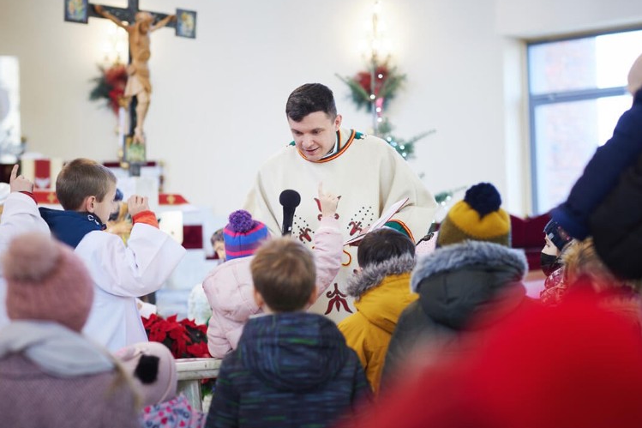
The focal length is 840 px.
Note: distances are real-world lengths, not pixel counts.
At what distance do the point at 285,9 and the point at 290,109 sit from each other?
7649 millimetres

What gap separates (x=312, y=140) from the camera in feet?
12.2

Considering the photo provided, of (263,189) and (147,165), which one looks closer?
(263,189)

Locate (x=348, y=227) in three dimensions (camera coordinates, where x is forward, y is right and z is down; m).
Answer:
(3.84, 0.13, 0.06)

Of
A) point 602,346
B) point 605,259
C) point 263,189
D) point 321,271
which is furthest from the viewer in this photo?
point 263,189

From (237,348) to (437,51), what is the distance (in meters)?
8.65

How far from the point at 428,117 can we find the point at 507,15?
5.05 ft

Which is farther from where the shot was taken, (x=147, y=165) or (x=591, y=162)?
(x=147, y=165)

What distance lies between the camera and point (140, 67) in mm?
9172

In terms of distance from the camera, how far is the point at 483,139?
10.2 m

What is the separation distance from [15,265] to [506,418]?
127cm

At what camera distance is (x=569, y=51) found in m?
10.1

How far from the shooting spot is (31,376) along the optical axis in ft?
6.13

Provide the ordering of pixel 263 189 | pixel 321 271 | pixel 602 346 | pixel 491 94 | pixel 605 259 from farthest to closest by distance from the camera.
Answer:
pixel 491 94 → pixel 263 189 → pixel 321 271 → pixel 605 259 → pixel 602 346

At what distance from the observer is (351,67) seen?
10770 millimetres

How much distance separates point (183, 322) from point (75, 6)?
16.7 ft

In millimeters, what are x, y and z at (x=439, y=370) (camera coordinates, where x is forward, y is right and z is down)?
(1213, 171, 226)

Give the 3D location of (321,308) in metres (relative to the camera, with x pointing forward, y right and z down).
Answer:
(3.77, 0.00, 0.42)

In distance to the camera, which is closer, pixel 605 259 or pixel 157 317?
pixel 605 259

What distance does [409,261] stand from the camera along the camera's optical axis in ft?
9.25

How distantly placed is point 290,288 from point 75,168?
53.9 inches

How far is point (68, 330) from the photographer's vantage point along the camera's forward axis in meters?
1.91

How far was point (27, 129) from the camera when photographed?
36.6ft
